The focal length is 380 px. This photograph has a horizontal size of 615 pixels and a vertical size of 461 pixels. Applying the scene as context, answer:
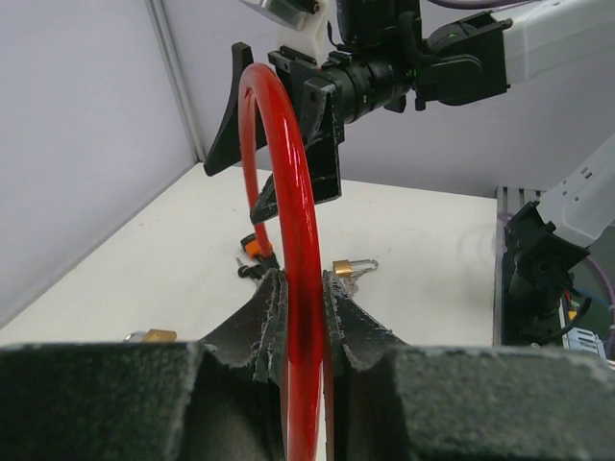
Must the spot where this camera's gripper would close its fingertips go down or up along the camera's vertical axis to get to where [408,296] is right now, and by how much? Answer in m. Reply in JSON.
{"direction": "down", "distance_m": 0.075}

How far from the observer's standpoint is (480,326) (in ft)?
1.68

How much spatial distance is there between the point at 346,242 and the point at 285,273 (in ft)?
1.79

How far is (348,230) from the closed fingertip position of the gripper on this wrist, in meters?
0.55

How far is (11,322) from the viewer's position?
0.59m

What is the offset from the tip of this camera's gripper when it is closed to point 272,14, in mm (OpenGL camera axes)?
(-26, 176, -120)

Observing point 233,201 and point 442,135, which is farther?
point 233,201

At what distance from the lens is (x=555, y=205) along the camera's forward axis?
430 mm

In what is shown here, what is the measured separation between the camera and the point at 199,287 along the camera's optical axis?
24.23 inches

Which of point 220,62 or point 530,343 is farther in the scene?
point 220,62

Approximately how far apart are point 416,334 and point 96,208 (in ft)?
2.11

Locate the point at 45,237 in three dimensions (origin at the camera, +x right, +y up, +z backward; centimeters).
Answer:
(-46.4, -0.6, -65.9)

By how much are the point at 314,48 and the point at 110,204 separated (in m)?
0.64

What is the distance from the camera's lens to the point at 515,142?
2.312ft

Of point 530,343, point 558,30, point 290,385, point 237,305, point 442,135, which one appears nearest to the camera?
point 290,385

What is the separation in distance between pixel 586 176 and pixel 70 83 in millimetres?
788

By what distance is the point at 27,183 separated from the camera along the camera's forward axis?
61.6 cm

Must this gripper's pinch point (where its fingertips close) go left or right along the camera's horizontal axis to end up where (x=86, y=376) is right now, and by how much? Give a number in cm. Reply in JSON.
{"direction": "left", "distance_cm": 1.9}

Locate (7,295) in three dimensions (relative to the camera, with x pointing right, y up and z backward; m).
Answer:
(-0.496, -0.101, -0.615)

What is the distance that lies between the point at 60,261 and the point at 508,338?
2.469 feet

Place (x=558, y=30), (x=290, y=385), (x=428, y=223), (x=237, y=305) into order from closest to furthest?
(x=290, y=385)
(x=558, y=30)
(x=237, y=305)
(x=428, y=223)

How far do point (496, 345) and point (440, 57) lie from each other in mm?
364

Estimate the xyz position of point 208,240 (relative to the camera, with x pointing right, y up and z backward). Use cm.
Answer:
(-18.8, -1.2, -71.1)

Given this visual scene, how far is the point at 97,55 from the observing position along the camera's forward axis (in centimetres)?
69.3

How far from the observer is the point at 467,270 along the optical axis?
0.59 meters

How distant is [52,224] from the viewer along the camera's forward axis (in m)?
0.67

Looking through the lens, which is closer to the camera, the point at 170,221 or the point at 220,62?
the point at 170,221
